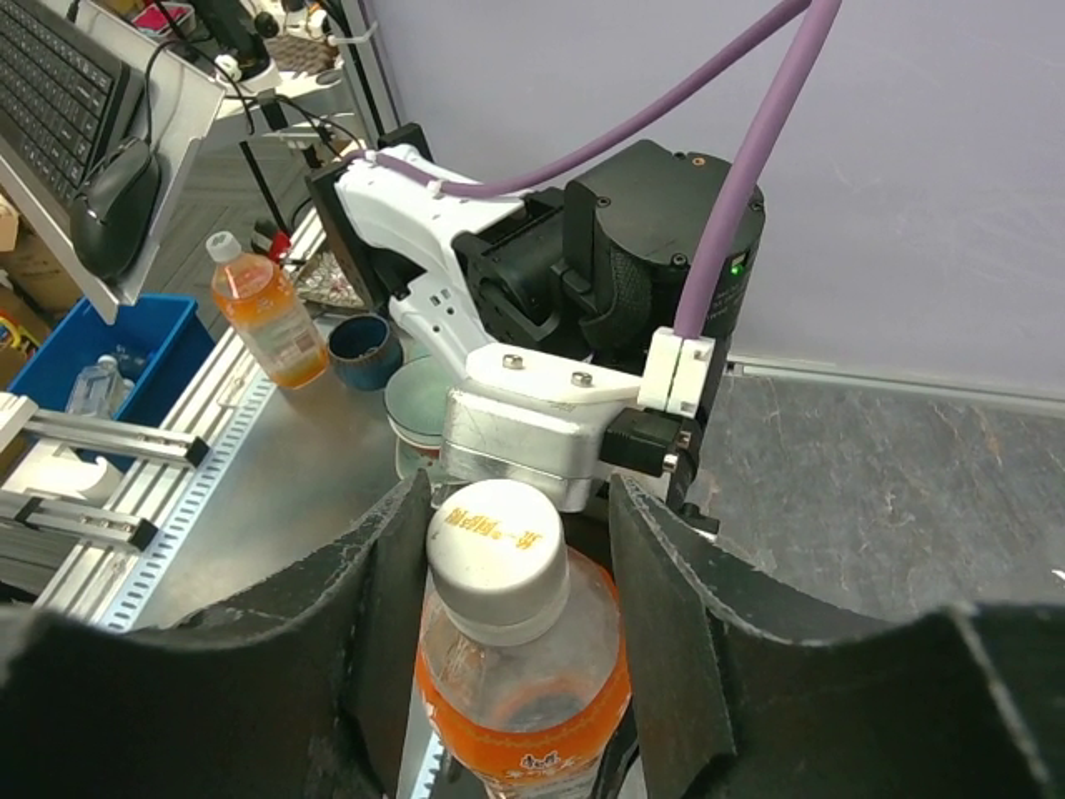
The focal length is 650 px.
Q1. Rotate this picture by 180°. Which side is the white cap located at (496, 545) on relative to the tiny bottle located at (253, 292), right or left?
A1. left

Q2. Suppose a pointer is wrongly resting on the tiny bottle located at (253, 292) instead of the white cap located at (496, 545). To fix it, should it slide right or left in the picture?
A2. right

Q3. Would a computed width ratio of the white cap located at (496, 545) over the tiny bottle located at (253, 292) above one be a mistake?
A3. yes

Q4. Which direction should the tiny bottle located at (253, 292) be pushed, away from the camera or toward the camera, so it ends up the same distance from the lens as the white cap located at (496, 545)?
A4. toward the camera

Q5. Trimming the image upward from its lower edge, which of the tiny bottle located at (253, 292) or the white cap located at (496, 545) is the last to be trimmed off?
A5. the tiny bottle

